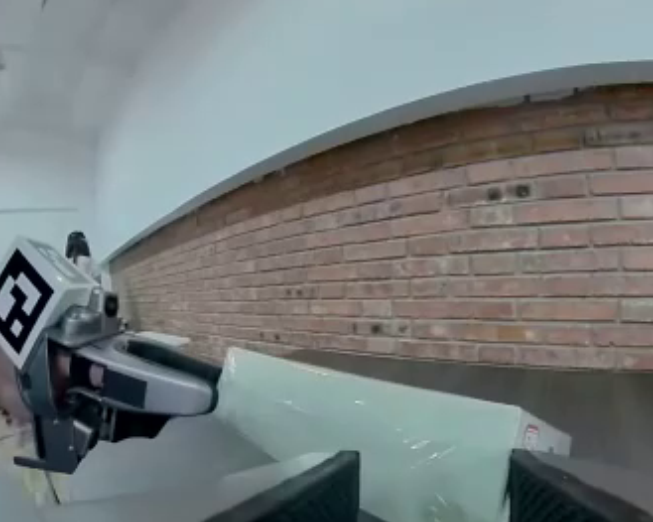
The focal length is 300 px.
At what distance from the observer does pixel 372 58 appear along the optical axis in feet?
2.466

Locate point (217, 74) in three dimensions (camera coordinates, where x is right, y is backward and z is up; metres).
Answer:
(-0.555, -1.367, 0.865)

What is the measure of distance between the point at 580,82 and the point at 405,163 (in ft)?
1.635

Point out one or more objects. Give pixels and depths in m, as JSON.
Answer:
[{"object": "box", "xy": [374, 423], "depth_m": 0.109}]

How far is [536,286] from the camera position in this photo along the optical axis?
575 mm

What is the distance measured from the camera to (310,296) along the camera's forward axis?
1107 mm

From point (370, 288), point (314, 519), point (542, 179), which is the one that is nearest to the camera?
point (314, 519)

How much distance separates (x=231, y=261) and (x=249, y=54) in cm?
89.7

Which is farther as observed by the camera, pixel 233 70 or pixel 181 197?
pixel 181 197

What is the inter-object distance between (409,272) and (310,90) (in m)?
0.641

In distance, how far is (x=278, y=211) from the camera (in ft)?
4.014

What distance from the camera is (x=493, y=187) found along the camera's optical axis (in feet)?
2.145

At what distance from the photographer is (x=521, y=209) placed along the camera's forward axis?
0.605 m

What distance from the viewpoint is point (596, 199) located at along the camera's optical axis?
1.572 ft

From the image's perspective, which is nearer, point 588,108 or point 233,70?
point 588,108

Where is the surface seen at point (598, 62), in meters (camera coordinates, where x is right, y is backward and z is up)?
(0.482, -0.373, 0.423)

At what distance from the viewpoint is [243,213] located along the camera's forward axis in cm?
140.5

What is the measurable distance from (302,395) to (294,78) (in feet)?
3.501
